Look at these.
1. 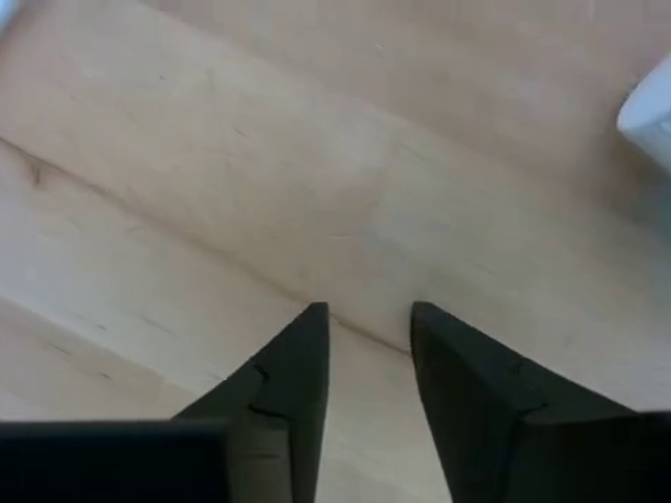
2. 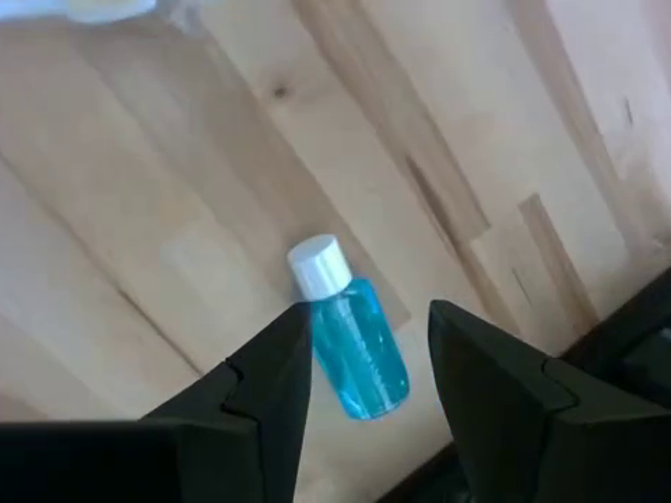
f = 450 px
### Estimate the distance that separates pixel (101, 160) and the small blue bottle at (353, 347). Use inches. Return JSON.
{"value_in": 5.1}

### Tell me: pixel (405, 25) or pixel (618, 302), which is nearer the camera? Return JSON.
{"value": "pixel (405, 25)"}

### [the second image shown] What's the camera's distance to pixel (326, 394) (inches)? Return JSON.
{"value_in": 9.0}

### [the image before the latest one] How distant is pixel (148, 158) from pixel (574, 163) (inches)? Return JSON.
{"value_in": 3.8}

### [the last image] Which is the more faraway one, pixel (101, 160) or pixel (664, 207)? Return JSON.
{"value": "pixel (664, 207)"}

